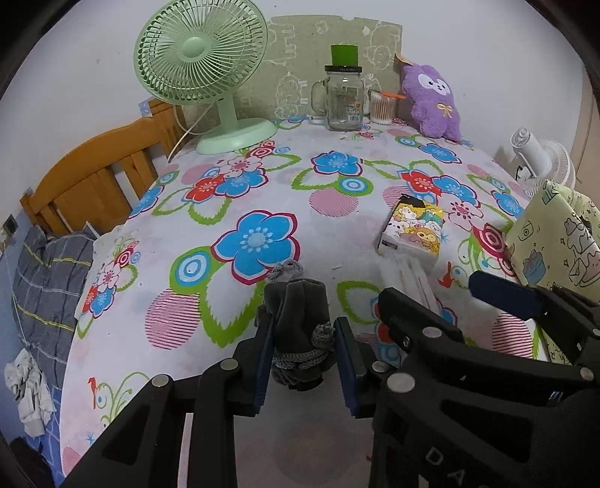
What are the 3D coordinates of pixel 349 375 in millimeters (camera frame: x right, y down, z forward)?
(17, 42, 77)

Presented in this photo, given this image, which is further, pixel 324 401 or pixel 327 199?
pixel 327 199

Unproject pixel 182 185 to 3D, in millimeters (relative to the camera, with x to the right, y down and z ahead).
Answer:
(-184, -118, 307)

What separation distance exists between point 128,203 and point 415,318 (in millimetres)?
836

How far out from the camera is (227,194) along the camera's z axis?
0.27 metres

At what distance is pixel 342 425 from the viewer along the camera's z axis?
0.361ft

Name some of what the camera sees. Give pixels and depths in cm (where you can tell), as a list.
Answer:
- cotton swab cup [383,106]: 40.9 cm
- dark grey drawstring pouch [300,319]: 10.8 cm
- glass mug jar [343,97]
- flowered table [262,187]: 27.5 cm
- white fan [539,165]
- wooden chair [93,176]

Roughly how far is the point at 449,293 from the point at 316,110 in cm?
51.5

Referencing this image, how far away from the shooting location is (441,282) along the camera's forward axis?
168 millimetres

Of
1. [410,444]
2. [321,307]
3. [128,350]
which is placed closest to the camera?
[410,444]

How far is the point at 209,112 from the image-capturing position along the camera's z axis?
452 millimetres

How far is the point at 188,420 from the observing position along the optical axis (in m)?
0.11

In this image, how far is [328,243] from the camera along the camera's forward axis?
0.20m

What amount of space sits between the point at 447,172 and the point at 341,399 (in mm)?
343

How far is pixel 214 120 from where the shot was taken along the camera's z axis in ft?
1.54

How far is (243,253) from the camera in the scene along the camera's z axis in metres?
0.20

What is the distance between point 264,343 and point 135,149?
65.2 centimetres

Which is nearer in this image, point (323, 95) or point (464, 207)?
point (464, 207)
